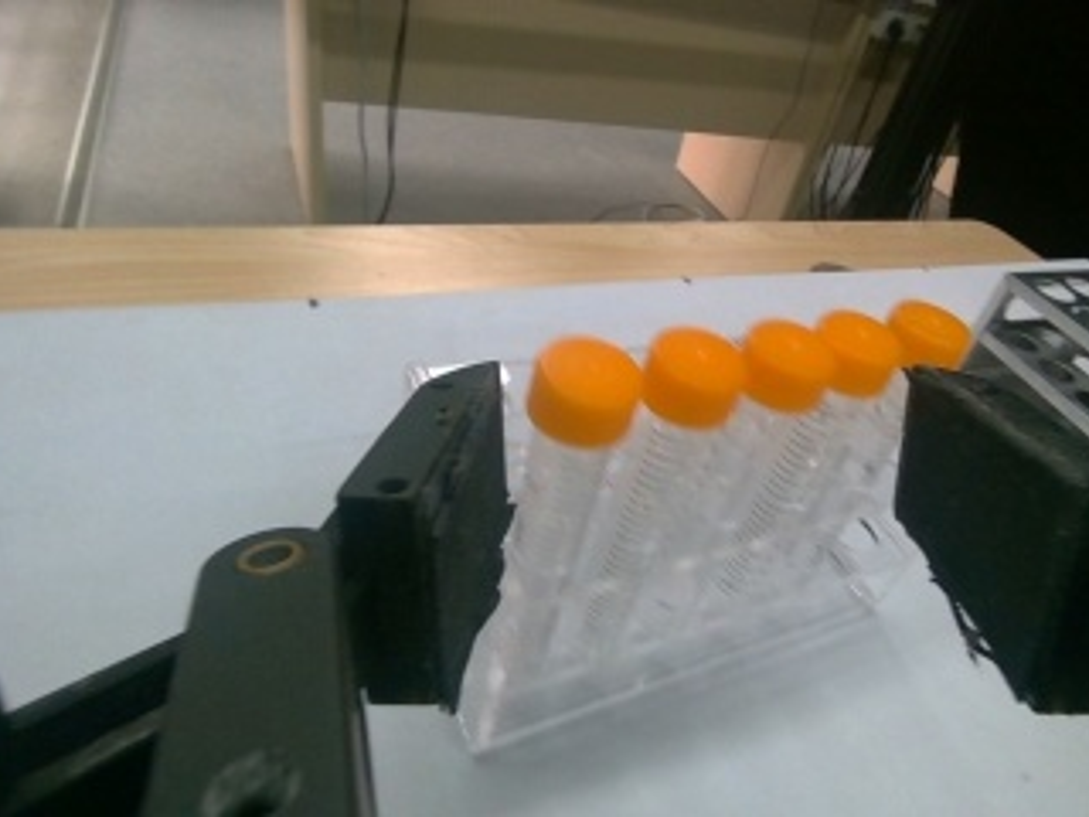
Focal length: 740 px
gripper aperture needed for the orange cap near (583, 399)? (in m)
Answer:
It's about 0.019 meters across.
